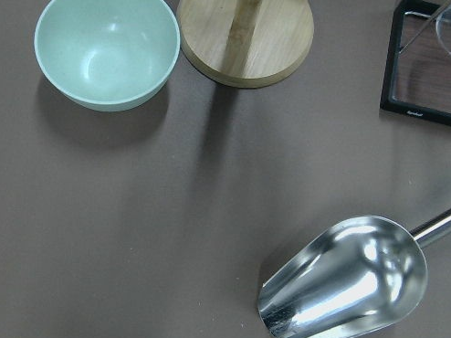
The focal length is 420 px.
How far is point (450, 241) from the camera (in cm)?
41.8
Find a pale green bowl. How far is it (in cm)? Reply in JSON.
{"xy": [107, 39], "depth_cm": 43.9}
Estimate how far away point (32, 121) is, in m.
0.43
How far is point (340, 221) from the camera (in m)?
0.42
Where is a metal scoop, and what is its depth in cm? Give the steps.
Pixel: (357, 279)
Edges: (353, 218), (390, 324)
Size in the image = sqrt((390 - 353)^2 + (324 - 218)^2) = 112 px
Physical size: about 9.6 cm
Distance from the camera = focal length * physical size / size in the image = 420 * 9.6 / 112 = 36.0 cm
